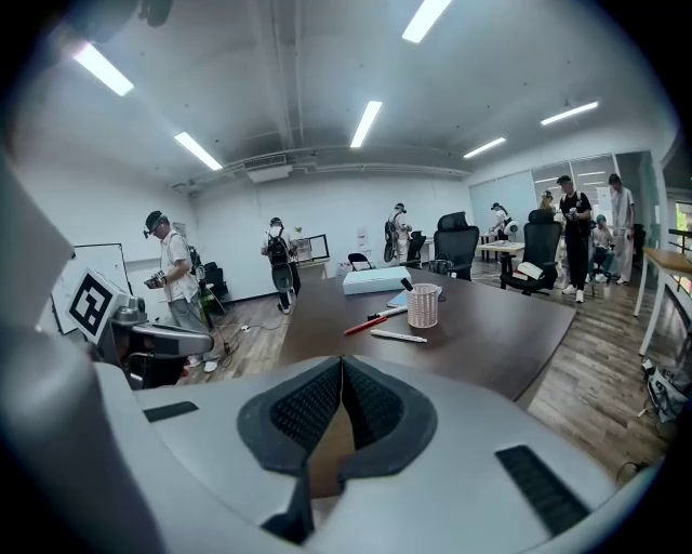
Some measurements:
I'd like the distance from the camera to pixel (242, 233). approx. 142.7 inches
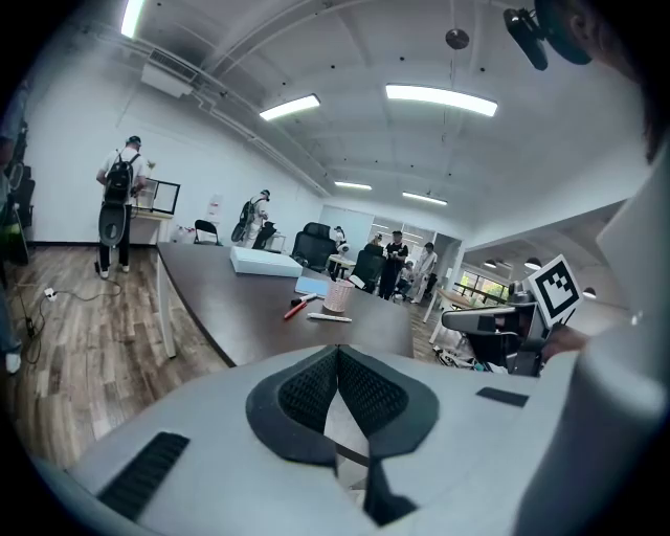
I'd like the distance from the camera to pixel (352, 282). approx. 92.3 inches
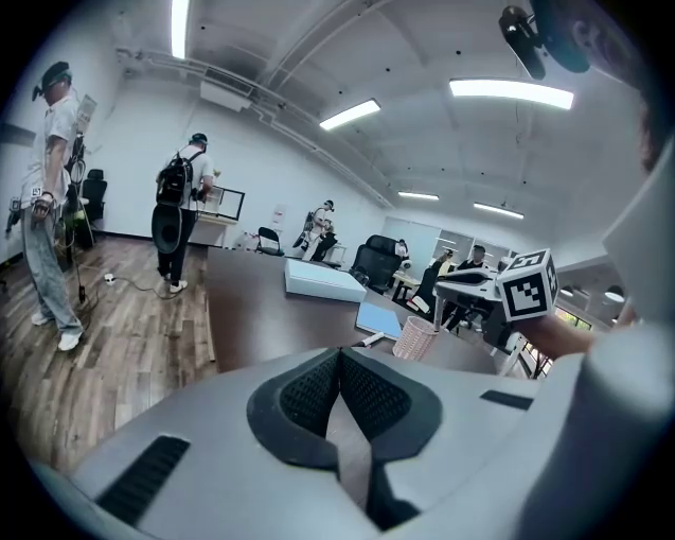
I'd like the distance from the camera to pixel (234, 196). approx. 85.6 inches
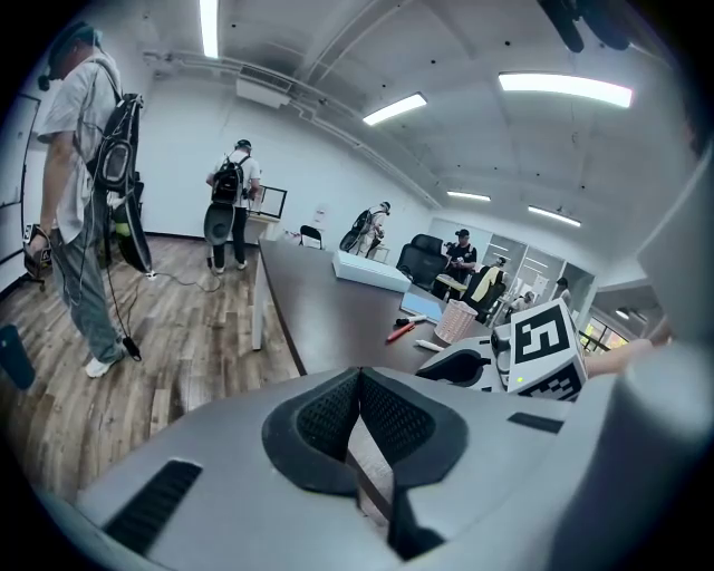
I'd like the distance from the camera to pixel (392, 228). approx. 188.4 inches
